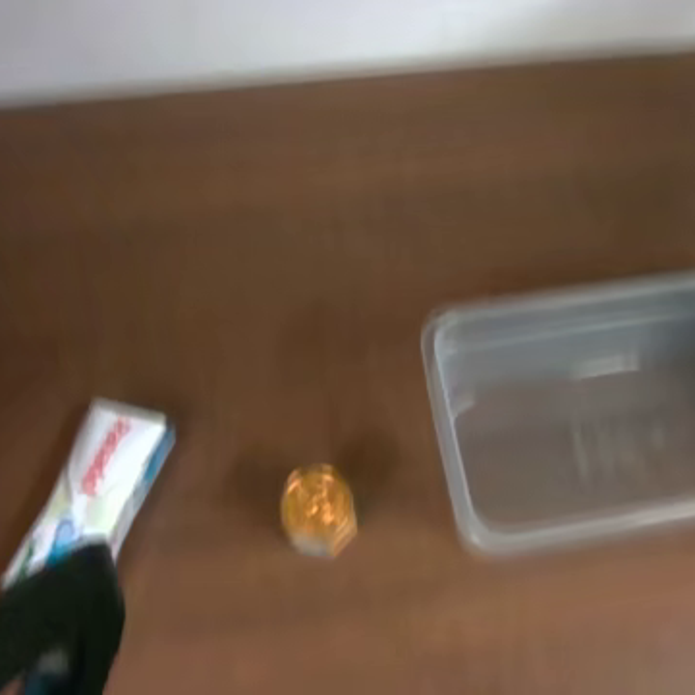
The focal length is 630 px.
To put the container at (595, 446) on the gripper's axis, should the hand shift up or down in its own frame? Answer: down
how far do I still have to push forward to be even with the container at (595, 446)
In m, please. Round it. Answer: 0.28m
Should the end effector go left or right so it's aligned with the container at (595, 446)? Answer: right
